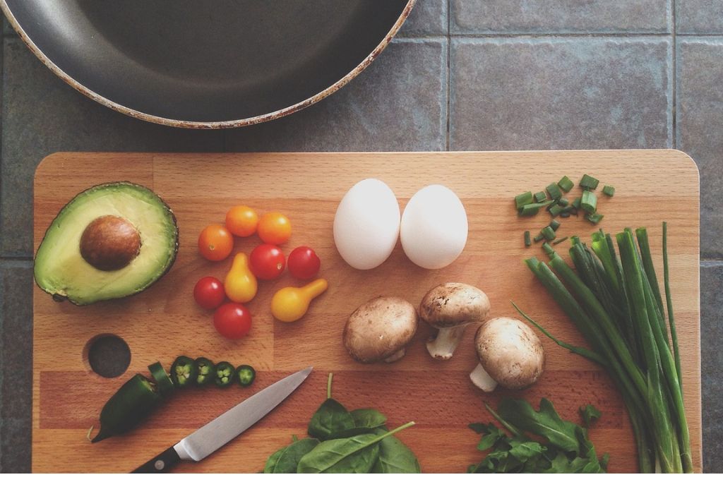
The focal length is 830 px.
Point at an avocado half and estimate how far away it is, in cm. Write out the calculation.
Location: (106, 244)
Edge pixels: (35, 280), (171, 211)
Size in pixels = sqrt((171 - 35)^2 + (280 - 211)^2) = 153 px
Real size ≈ 9.3 cm
Depth = focal length * real size / size in pixels = 830 * 9.3 / 153 = 50.5 cm
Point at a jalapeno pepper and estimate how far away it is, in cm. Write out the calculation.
Location: (128, 407)
Edge pixels: (93, 442), (152, 383)
Size in pixels = sqrt((152 - 93)^2 + (442 - 383)^2) = 83 px
Real size ≈ 5.3 cm
Depth = focal length * real size / size in pixels = 830 * 5.3 / 83 = 53.0 cm
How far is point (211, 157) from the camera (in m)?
0.55
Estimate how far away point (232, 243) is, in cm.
54.1
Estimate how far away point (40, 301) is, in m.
0.54
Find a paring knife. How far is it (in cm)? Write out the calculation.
Location: (224, 425)
Edge pixels: (132, 472), (311, 368)
Size in pixels = sqrt((311 - 132)^2 + (472 - 368)^2) = 207 px
Real size ≈ 13.4 cm
Depth = focal length * real size / size in pixels = 830 * 13.4 / 207 = 53.7 cm
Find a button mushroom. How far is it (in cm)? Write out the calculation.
Location: (507, 355)
Edge pixels: (502, 385), (513, 318)
Size in pixels = sqrt((513 - 502)^2 + (385 - 318)^2) = 68 px
Real size ≈ 4.2 cm
Depth = focal length * real size / size in pixels = 830 * 4.2 / 68 = 51.3 cm
